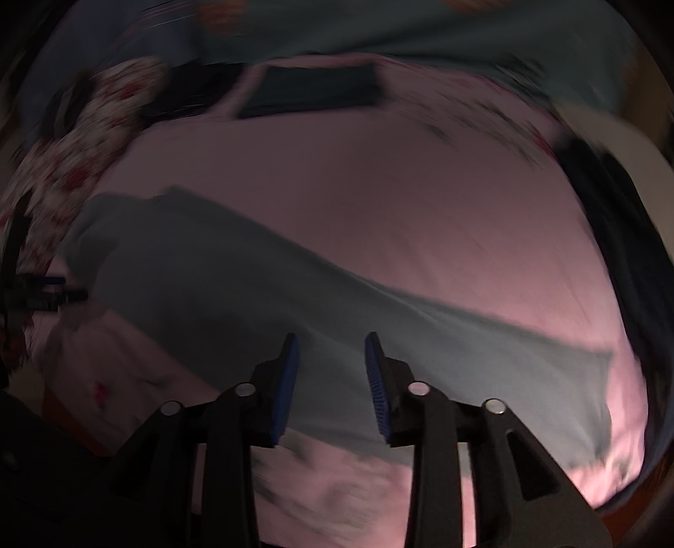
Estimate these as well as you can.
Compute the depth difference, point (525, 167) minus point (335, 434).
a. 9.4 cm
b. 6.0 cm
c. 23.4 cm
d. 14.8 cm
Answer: d
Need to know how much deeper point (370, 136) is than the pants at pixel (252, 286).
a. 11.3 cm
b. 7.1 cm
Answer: a
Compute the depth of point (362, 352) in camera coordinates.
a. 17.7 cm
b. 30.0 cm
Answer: a
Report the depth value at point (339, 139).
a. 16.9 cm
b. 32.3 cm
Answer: b
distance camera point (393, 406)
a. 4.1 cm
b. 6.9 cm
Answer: b
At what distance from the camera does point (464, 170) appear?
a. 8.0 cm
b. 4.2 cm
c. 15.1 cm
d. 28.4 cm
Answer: d
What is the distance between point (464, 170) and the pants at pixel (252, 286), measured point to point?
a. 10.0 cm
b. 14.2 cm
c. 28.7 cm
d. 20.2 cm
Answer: c
